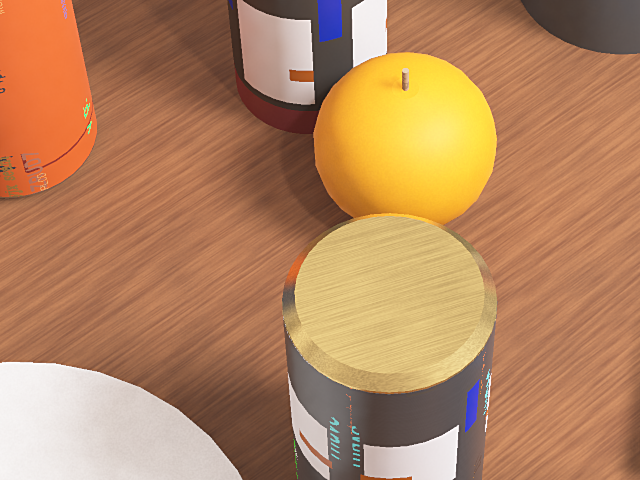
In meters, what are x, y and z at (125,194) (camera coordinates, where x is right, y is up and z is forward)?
(-0.079, 0.018, 0.725)

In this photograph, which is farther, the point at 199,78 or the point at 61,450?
the point at 199,78

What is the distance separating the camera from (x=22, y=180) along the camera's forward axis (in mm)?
712

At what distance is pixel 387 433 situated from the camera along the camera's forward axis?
0.550 meters

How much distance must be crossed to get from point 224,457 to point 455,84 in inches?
6.49

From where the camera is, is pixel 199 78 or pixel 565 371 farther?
pixel 199 78

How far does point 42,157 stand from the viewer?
705mm

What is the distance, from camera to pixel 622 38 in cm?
75.2

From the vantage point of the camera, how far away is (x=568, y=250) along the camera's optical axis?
0.702m

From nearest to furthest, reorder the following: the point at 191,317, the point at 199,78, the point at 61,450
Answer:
the point at 61,450 < the point at 191,317 < the point at 199,78

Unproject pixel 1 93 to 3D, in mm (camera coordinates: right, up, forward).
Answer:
(-119, 55, 669)

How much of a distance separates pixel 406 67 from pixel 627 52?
0.130 metres

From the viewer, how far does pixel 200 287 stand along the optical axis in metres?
0.697

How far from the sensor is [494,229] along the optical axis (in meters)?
0.709

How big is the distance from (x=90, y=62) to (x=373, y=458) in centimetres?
27.5

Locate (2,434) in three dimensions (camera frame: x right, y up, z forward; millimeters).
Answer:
(-115, -71, 650)

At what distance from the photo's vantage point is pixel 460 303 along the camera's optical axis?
1.780 feet

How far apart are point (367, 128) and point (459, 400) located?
0.148 meters

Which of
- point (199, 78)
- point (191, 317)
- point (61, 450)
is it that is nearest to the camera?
point (61, 450)

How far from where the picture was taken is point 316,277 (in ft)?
1.804

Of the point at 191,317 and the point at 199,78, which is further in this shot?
the point at 199,78

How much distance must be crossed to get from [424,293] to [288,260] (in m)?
0.164

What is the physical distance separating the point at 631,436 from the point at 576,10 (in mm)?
192
